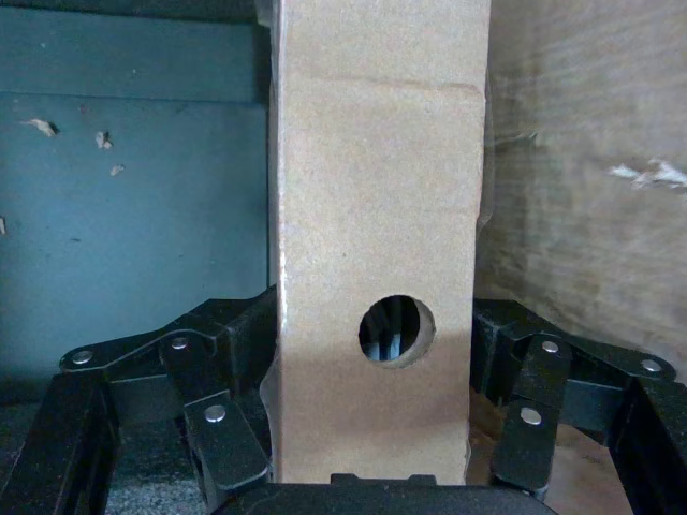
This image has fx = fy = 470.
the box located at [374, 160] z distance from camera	120 millimeters.
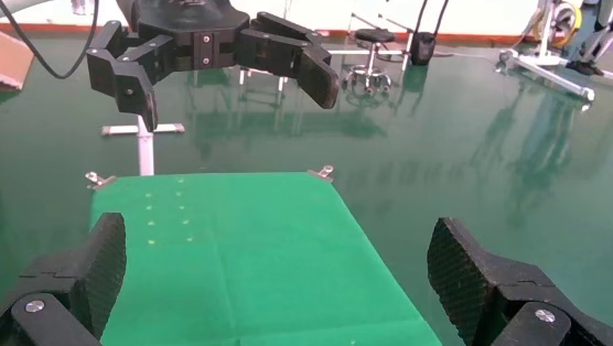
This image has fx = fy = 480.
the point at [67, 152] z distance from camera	2420 millimeters.
